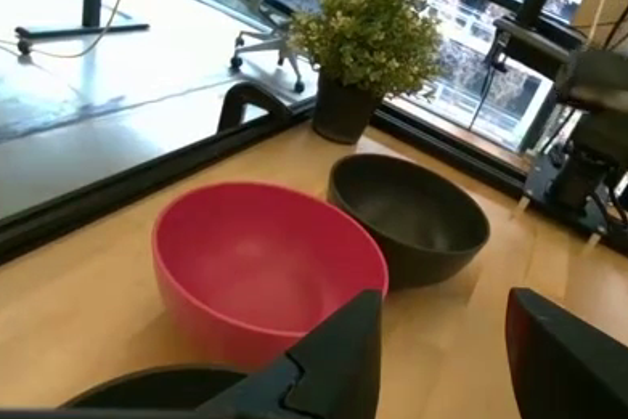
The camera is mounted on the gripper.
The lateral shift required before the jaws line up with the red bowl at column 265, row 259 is 4.3 inches left.
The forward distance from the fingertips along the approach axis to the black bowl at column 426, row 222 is 15.8 inches.
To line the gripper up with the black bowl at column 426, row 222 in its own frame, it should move 0.9 inches right and 5.1 inches down.
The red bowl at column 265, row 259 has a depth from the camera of 15.6 inches.
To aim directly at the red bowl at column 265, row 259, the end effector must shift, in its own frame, down.
